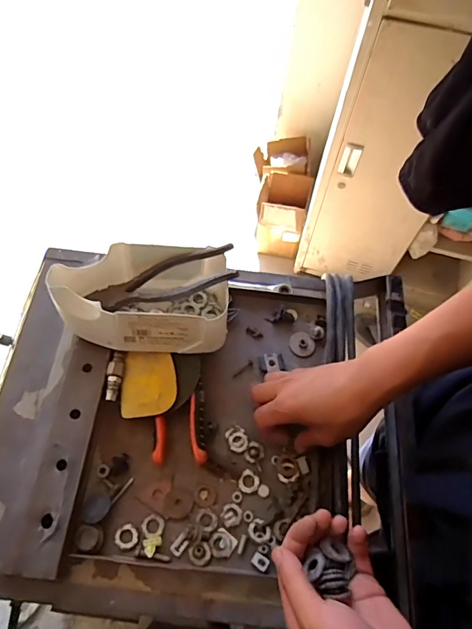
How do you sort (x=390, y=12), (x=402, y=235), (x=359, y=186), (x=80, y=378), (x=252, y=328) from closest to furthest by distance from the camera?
(x=80, y=378)
(x=252, y=328)
(x=390, y=12)
(x=359, y=186)
(x=402, y=235)

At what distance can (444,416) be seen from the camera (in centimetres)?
41.9

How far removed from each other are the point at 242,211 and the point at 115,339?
149.8 centimetres

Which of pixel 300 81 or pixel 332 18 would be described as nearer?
pixel 332 18

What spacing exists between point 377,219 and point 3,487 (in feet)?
3.798

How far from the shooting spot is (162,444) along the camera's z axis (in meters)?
0.451

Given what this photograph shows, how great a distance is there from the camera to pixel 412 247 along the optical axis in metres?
1.354

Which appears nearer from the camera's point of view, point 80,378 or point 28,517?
point 28,517

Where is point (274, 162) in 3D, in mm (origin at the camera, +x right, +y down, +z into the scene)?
(145, -564, 1623)

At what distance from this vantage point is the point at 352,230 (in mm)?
1350

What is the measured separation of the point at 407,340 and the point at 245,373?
19.9 centimetres

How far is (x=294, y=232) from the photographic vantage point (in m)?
1.556

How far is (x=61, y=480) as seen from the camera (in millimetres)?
424

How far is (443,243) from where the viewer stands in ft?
4.437

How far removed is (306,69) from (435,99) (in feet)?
2.691

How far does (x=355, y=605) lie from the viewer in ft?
1.091

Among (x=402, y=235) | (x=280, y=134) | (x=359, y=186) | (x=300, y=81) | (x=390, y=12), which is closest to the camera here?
(x=390, y=12)

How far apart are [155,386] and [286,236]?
1.196 meters

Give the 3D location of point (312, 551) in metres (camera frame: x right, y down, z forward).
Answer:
(0.062, 0.194, 0.358)

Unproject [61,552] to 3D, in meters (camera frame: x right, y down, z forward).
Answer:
(-0.159, 0.217, 0.398)

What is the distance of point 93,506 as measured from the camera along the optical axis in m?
0.429

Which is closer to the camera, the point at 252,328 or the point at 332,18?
the point at 252,328

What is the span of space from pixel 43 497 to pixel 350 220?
113.9 cm
